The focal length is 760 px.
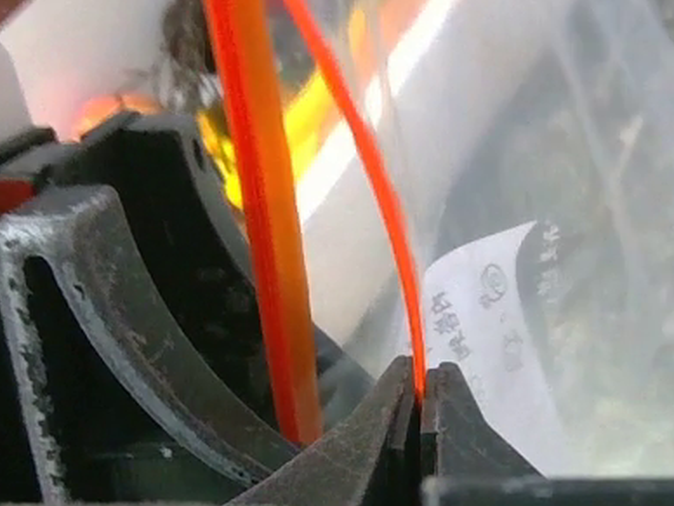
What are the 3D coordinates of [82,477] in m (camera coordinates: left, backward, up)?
(0.039, -0.123, -0.035)

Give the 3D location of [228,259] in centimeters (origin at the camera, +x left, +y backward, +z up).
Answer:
(2.3, -17.2, -0.2)

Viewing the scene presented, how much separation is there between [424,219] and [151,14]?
26.7 cm

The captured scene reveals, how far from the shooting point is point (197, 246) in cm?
17.1

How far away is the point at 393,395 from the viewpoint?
0.387 feet

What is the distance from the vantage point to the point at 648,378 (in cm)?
38.6

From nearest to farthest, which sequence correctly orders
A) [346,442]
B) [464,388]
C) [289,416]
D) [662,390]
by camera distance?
[346,442]
[464,388]
[289,416]
[662,390]

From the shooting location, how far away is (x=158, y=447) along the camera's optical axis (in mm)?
128

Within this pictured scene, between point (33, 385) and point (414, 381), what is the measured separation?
58 mm

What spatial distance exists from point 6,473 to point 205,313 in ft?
0.19

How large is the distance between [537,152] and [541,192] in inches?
1.10

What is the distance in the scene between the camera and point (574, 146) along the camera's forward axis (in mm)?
456

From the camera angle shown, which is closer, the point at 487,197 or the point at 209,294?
the point at 209,294

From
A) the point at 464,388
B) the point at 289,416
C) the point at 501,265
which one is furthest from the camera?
the point at 501,265

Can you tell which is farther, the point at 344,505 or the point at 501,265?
the point at 501,265

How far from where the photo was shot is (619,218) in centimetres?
42.6

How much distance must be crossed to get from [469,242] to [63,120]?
1.015ft

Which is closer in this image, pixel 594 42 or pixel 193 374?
pixel 193 374

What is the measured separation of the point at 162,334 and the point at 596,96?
40.2 cm

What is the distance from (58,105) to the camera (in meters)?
0.57

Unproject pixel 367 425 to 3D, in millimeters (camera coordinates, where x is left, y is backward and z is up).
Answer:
(-4, -105, -24)

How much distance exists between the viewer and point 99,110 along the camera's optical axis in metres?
0.57

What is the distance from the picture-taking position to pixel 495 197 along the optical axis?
46.8cm
